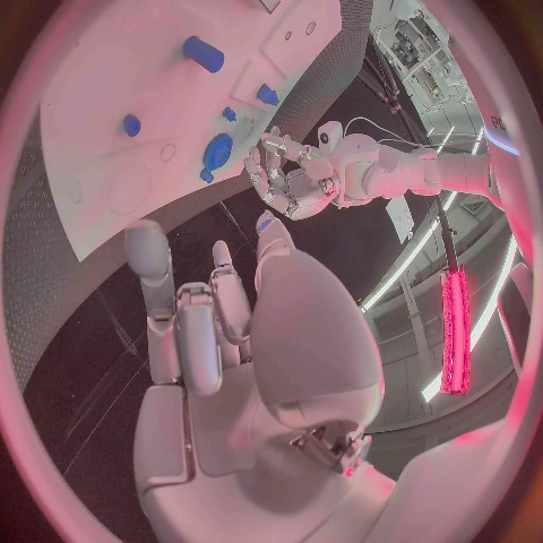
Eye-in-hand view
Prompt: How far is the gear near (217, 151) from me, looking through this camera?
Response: around 0.221m

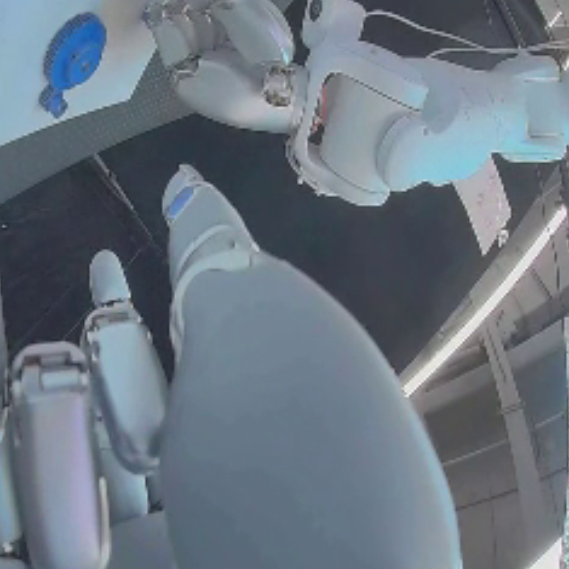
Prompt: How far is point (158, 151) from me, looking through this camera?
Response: around 1.041m

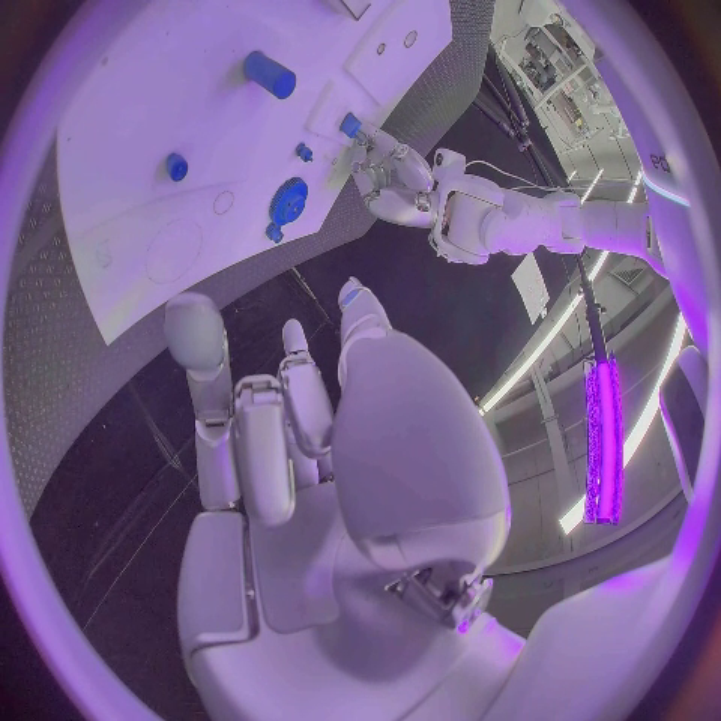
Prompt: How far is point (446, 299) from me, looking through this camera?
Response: around 1.030m

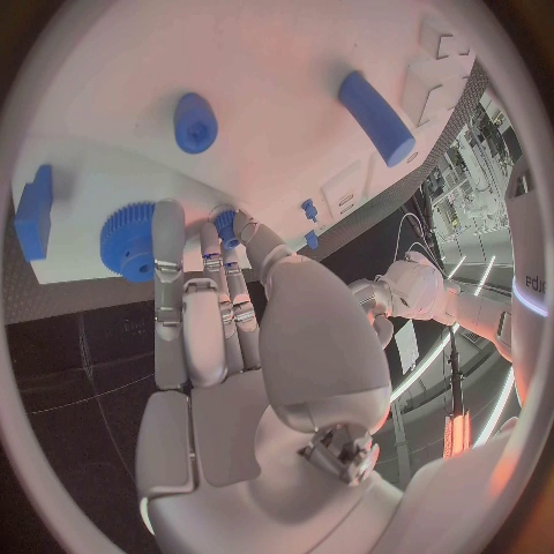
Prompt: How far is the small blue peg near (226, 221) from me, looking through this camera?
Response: around 0.120m

